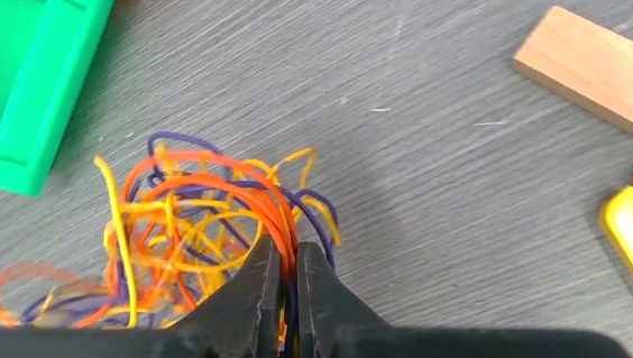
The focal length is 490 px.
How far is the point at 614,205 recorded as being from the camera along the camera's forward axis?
0.173m

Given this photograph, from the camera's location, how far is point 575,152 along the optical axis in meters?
0.194

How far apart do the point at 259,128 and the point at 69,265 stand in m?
0.142

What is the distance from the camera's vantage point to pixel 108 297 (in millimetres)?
258

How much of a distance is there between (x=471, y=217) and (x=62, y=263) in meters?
0.229

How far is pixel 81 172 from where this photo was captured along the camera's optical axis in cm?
28.2

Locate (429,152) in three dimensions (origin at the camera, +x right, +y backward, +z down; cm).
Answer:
(4.9, -21.4, -1.2)

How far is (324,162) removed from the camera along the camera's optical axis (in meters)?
0.230

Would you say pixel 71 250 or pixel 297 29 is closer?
pixel 297 29

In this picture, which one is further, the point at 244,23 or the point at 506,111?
the point at 244,23

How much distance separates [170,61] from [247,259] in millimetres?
186

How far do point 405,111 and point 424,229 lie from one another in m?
0.053

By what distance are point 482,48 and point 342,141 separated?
72mm

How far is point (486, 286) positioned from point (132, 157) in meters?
0.195

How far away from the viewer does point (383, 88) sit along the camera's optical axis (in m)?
0.226

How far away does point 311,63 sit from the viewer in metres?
0.240

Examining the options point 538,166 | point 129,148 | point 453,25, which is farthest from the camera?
point 129,148

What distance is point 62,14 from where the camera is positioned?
0.813 feet

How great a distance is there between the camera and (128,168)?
10.62 inches

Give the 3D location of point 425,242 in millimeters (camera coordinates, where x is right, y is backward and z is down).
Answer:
(47, -208, 27)

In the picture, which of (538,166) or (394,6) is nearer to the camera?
(538,166)

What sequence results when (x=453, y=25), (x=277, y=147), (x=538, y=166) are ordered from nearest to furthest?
(x=538, y=166) → (x=453, y=25) → (x=277, y=147)

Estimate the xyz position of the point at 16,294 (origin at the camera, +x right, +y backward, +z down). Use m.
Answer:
(-0.184, -0.286, 0.071)
